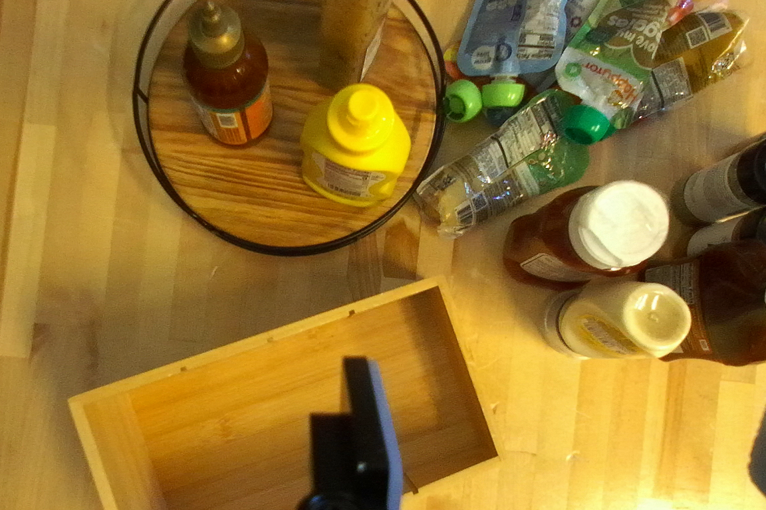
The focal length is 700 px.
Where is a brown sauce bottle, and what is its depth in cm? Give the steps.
Pixel: (230, 88)
Edges: (188, 85), (267, 56)
Apparent size = √((267 − 188)² + (85 − 56)²) = 84 px
True size ≈ 5.3 cm
Depth = focal length × true size / apparent size = 700 × 5.3 / 84 = 44.2 cm
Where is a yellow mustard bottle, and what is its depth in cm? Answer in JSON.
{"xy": [357, 149], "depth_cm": 41.5}
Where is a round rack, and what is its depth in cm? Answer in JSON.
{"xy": [191, 202], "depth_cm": 55.5}
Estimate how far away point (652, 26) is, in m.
0.515
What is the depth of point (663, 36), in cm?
54.5
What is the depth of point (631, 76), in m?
0.521
